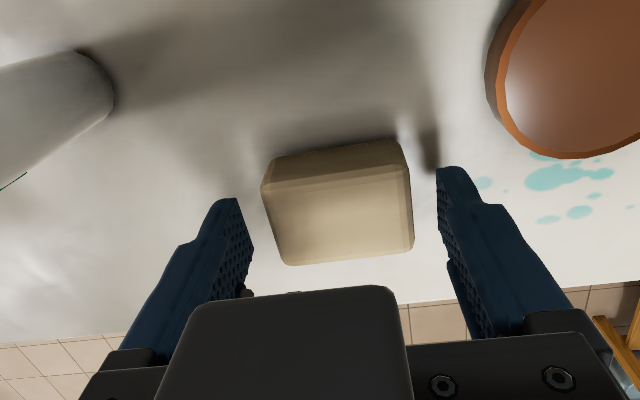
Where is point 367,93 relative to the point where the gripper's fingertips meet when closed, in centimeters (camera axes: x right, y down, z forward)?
(1.2, -4.9, -0.2)

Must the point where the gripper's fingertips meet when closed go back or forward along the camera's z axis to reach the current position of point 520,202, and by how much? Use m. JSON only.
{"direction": "forward", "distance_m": 0.022}

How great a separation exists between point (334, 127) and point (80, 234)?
14.7cm

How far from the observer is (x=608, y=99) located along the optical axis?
139 millimetres

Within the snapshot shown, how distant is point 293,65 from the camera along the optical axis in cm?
15.2

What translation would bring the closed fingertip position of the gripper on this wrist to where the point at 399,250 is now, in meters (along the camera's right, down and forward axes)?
(0.026, 0.016, 0.002)

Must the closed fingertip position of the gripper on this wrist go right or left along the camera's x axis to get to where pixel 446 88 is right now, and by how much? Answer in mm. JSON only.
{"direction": "right", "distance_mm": 44}

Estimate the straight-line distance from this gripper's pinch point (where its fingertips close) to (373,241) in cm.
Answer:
1.9

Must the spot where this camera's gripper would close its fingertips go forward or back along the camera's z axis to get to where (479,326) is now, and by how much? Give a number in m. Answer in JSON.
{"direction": "back", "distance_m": 0.050}

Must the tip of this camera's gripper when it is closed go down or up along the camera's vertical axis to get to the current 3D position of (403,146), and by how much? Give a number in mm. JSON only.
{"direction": "up", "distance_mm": 28}

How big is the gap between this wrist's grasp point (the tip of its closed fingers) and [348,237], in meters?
0.012

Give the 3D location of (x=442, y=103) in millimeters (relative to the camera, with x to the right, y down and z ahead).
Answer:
(51, -40, 157)

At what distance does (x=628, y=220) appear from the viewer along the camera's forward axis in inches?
7.17

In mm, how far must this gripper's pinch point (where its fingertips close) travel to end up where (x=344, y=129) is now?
36

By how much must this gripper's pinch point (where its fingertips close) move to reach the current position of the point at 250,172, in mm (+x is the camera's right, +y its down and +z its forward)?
(-40, -18, 20)

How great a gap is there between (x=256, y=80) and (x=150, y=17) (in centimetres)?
4.5

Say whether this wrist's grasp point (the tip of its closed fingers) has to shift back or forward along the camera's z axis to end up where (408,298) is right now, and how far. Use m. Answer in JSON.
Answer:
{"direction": "forward", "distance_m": 0.057}

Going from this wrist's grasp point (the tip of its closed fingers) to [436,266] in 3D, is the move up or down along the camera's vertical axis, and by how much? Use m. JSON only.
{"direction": "down", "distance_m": 0.031}

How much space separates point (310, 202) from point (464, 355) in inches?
3.61

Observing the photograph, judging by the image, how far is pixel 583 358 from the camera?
62 millimetres
